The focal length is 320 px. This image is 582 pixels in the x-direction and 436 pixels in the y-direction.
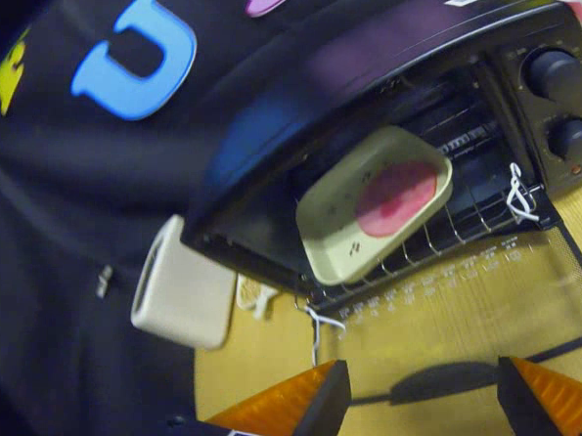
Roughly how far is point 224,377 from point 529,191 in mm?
524

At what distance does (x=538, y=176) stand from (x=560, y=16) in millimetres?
141

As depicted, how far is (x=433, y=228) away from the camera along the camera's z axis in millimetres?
247

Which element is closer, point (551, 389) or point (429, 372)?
point (551, 389)

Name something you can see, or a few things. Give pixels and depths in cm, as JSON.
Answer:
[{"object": "door handle", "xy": [442, 381], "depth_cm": 20.8}, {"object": "tray", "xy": [374, 205], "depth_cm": 27.0}]

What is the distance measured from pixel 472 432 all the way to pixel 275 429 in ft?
0.61

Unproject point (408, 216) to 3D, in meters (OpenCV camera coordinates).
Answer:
(0.089, -0.002, 0.232)

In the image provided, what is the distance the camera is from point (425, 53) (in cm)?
13.4

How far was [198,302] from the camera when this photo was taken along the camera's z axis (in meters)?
0.46

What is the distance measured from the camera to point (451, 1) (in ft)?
0.56

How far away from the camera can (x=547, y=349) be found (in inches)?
6.16

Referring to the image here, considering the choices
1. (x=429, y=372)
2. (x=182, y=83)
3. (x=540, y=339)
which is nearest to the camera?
(x=540, y=339)

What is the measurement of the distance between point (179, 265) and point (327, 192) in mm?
268

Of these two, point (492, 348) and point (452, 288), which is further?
point (452, 288)

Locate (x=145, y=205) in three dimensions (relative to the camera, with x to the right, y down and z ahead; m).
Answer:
(-0.432, -0.045, 0.861)

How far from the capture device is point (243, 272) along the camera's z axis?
0.29 m

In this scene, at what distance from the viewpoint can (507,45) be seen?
0.12 meters

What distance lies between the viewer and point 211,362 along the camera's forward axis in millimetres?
526
